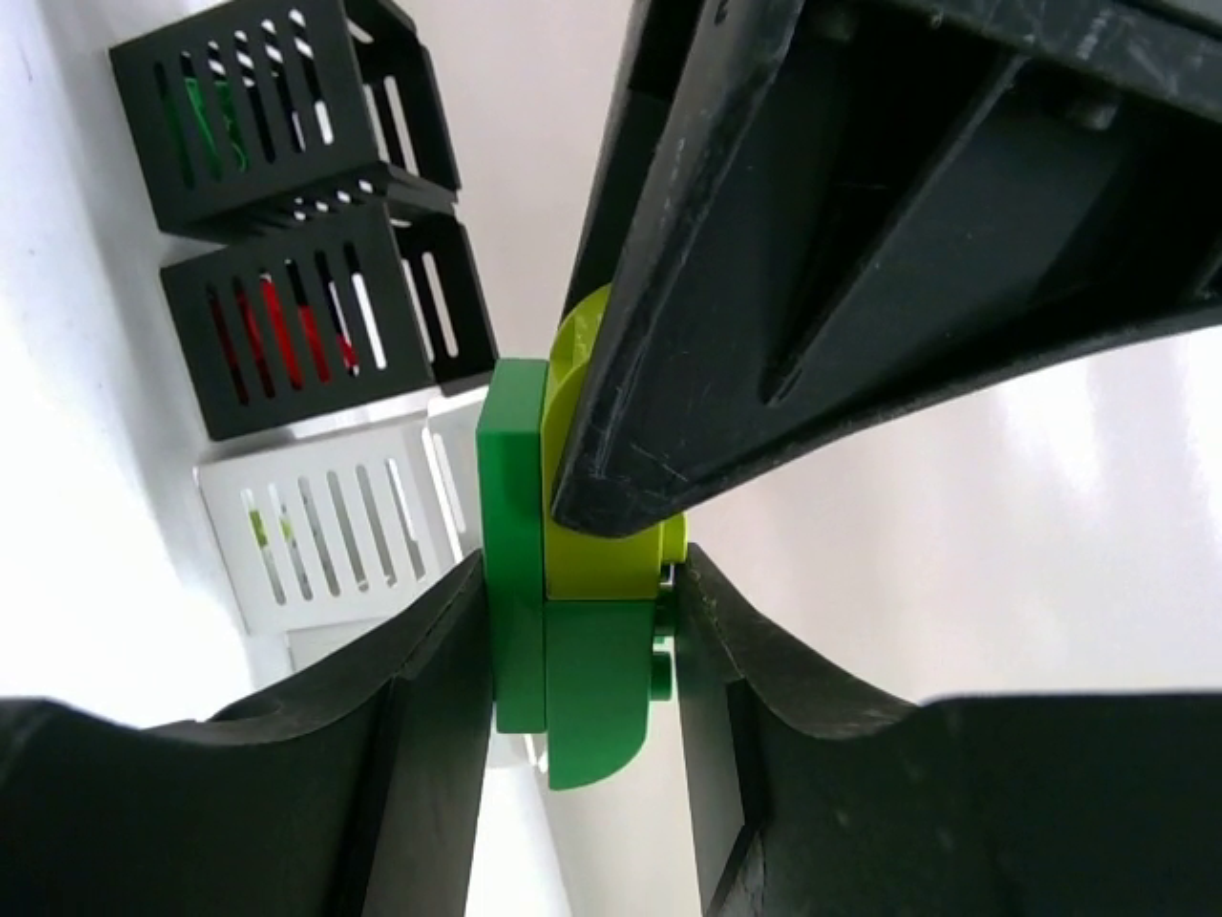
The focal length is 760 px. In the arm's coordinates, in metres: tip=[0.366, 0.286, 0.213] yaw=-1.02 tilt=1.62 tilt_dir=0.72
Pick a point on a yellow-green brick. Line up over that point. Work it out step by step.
Yellow-green brick: pixel (606, 556)
Where the gripper would land: left of the picture
Offset right in the picture ≈ -0.015 m (measured in the arm's xy plane; from this camera angle, the point appears right of the landing spot)
Offset up in the picture ≈ -0.015 m
Picture right, in the arm's axes = (cos(yaw), sin(yaw)) = (cos(-1.02), sin(-1.02)) = (0.523, -0.852)
Picture up, in the arm's axes = (-sin(yaw), cos(yaw)) = (0.852, 0.523)
Move = offset right × picture right + offset up × picture up = -0.015 × (0.523, -0.852) + (-0.015) × (0.852, 0.523) = (-0.021, 0.005) m
Target = tip + move = (0.366, 0.286) + (-0.021, 0.005) = (0.345, 0.291) m
Length of the move = √((-0.021)² + 0.005²) = 0.022 m
Lined up already (within 0.02 m)? 0.022 ≥ 0.02, so no
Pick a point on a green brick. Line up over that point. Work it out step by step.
Green brick: pixel (514, 556)
Where the gripper would land: left of the picture
Offset right in the picture ≈ -0.020 m (measured in the arm's xy plane; from this camera angle, the point appears right of the landing spot)
Offset up in the picture ≈ -0.015 m
Picture right, in the arm's axes = (cos(yaw), sin(yaw)) = (cos(-1.02), sin(-1.02)) = (0.523, -0.852)
Picture up, in the arm's axes = (-sin(yaw), cos(yaw)) = (0.852, 0.523)
Move = offset right × picture right + offset up × picture up = -0.020 × (0.523, -0.852) + (-0.015) × (0.852, 0.523) = (-0.023, 0.009) m
Target = tip + move = (0.366, 0.286) + (-0.023, 0.009) = (0.343, 0.295) m
Length of the move = √((-0.023)² + 0.009²) = 0.025 m
Lined up already (within 0.02 m)? 0.025 ≥ 0.02, so no
